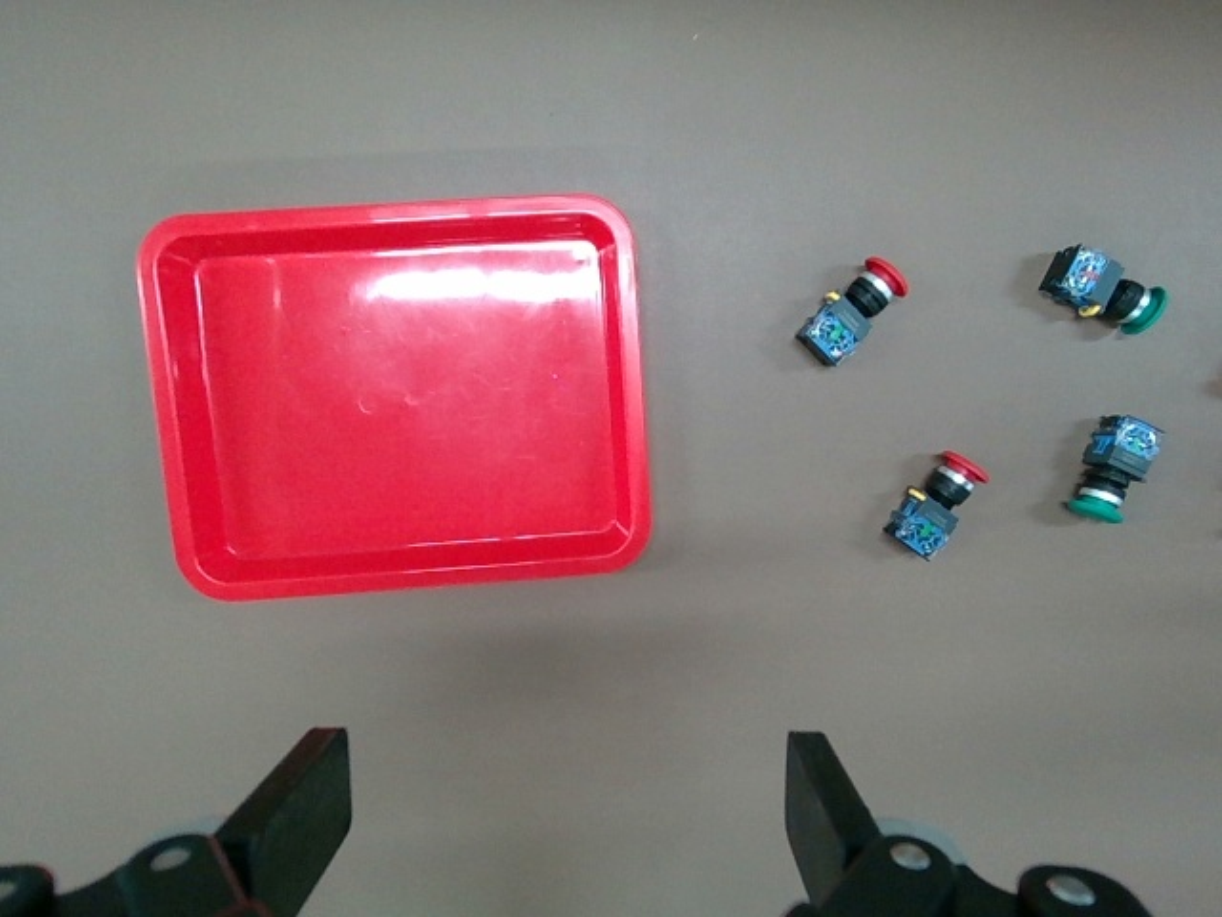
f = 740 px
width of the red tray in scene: 330 millimetres.
